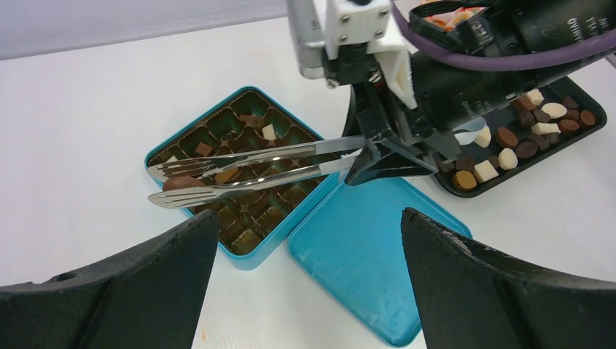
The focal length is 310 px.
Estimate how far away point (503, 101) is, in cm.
18.4
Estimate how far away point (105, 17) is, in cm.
52.5
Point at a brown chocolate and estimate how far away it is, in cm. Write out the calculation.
Location: (181, 183)
Endpoints: (163, 184), (199, 180)
Apparent span = √((199 − 163)² + (184 − 180)²) = 36 px
True span ≈ 2.9 cm
Distance = focal length × true span / apparent span = 310 × 2.9 / 36 = 25.0 cm
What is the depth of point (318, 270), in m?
0.381
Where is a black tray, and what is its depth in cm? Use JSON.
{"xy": [581, 134], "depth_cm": 48.3}
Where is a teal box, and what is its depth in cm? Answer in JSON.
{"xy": [196, 123], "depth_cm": 40.6}
